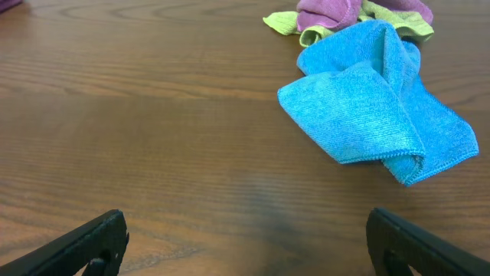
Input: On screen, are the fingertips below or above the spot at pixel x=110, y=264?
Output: The fingertips appear above the spot at pixel x=110, y=264 in the photo.
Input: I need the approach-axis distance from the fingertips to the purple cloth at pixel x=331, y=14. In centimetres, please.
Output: Still 28 cm.
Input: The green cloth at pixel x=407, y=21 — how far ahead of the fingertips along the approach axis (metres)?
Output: Looks like 0.32 m.
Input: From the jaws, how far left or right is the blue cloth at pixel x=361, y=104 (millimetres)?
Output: I'd say 111 mm right.
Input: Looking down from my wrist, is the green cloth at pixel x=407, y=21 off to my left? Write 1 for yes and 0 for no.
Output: 0
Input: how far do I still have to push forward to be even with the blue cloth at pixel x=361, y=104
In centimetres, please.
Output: Around 15 cm to go.
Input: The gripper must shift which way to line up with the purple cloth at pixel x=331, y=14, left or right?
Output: The answer is right.
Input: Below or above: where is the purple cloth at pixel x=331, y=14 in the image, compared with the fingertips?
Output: The purple cloth at pixel x=331, y=14 appears above the fingertips in the image.
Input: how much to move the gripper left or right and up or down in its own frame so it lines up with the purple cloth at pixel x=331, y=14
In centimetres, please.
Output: It's 11 cm right and 8 cm up.
